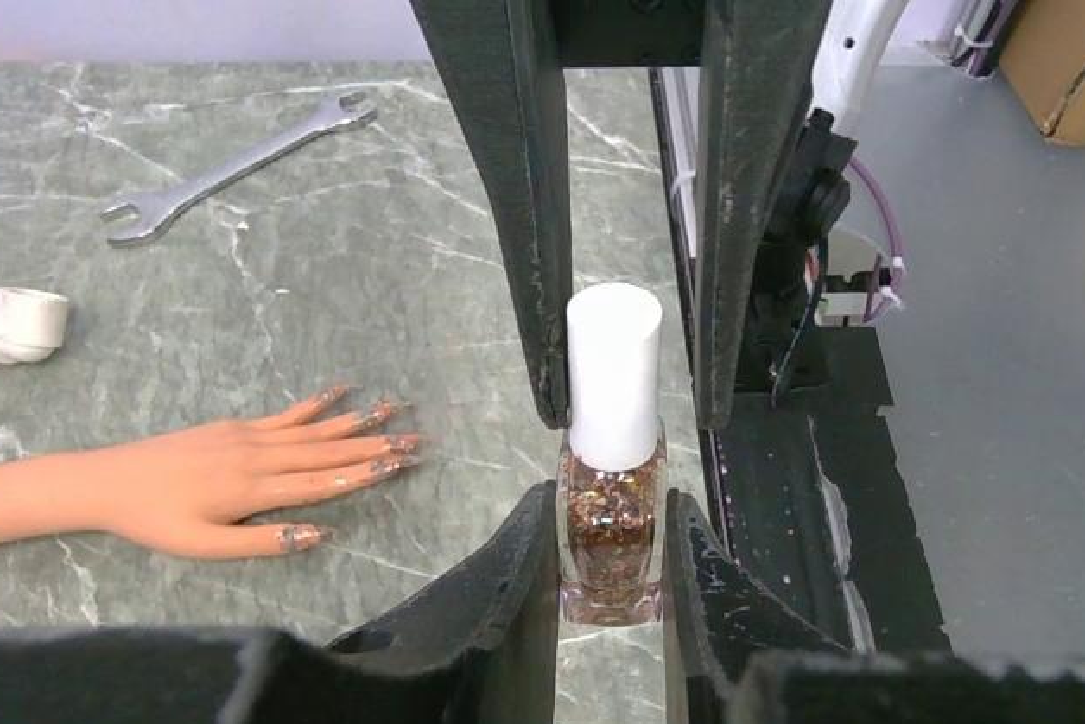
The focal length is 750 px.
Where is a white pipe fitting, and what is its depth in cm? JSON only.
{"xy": [9, 322], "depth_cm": 44.8}
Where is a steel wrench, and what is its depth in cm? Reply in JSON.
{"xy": [234, 165], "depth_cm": 57.3}
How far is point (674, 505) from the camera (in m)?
0.135
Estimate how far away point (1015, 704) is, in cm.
3.4
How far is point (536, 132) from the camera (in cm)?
11.1
